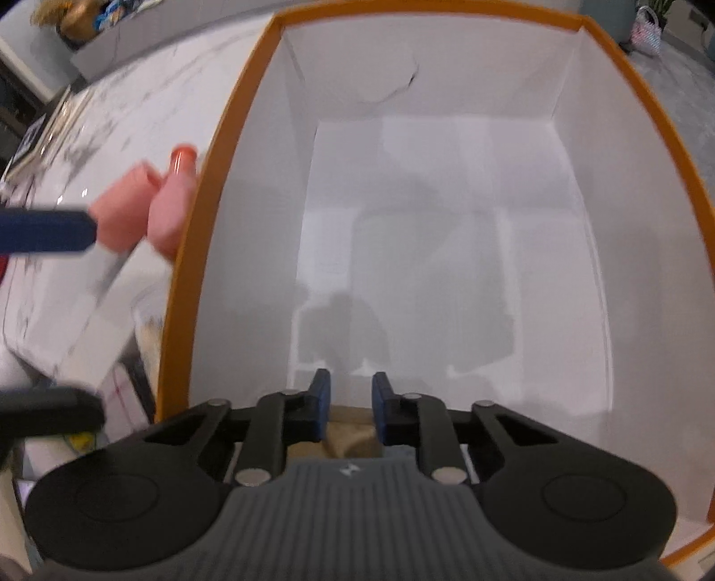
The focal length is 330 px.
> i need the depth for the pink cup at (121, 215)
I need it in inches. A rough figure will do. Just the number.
9
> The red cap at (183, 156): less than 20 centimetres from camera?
no
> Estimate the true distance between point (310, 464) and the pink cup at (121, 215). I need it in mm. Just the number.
273
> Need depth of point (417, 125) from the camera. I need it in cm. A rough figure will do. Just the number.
24
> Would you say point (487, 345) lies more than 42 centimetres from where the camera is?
no
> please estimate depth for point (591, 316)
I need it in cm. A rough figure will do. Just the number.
18
